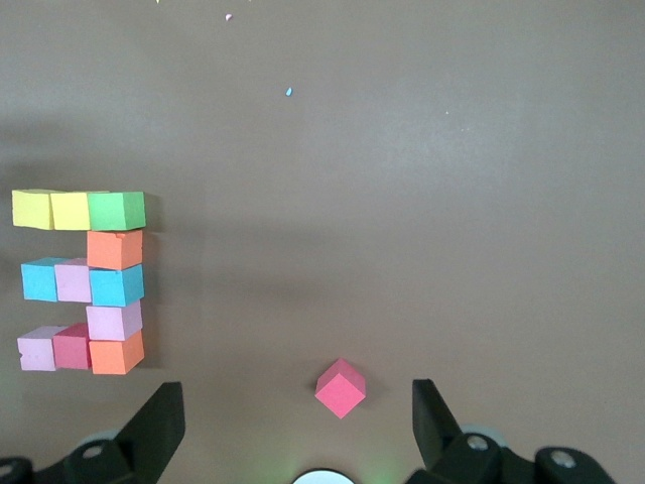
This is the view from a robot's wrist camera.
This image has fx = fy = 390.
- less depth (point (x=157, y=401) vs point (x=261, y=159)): point (x=157, y=401)
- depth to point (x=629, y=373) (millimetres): 646
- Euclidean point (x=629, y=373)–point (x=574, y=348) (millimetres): 100
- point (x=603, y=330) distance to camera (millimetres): 638
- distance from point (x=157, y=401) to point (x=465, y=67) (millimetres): 622
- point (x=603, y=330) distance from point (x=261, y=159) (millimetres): 630
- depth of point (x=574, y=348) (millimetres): 648
